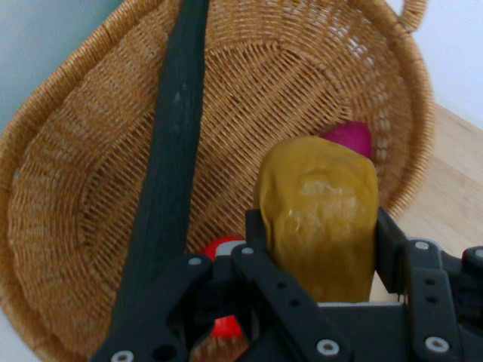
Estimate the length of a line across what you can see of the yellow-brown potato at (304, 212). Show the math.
Real size ~ 4.3 cm
Edge pixels: (261, 212), (376, 212)
Apparent size = 376 - 261 = 115 px
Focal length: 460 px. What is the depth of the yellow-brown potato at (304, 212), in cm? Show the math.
Depth = focal length * real size / apparent size = 460 * 4.3 / 115 = 17.2 cm
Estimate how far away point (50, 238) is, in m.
0.371
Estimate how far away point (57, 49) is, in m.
0.431
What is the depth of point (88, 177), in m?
0.392
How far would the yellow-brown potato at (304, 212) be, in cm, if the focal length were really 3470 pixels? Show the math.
Depth = focal length * real size / apparent size = 3470 * 4.3 / 115 = 129.7 cm
